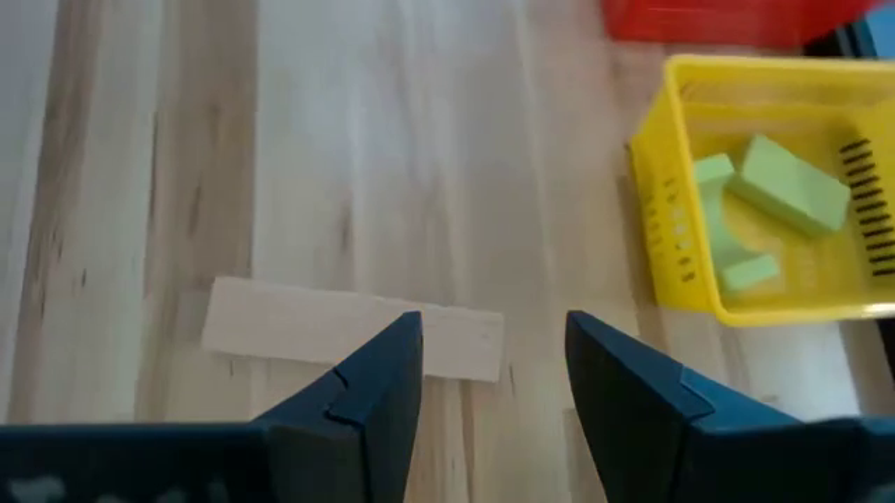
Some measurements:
To centre the light green block located at (744, 266), which direction would be productive to pan, right or left? -> Right.
Suppose the light green block located at (744, 266) was the goal and the gripper had been traveling to the right as the camera sees it. Has it stopped short or overshot? -> Stopped short.
